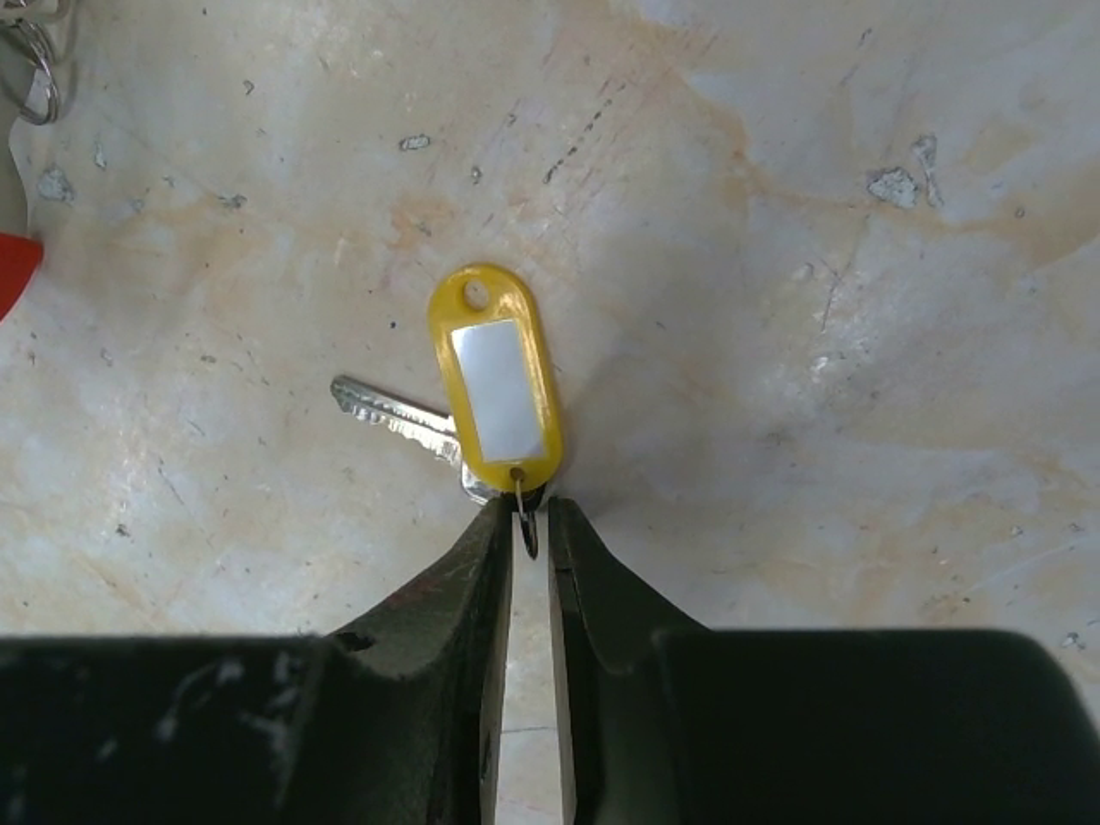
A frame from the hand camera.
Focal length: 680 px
Is the yellow-tagged key narrow enough to go between the gripper's fingers at their full opening of 2 in? Answer yes or no.

yes

in this photo, which way does the red tag have to slide to end up at the yellow-tagged key: right or left?

right

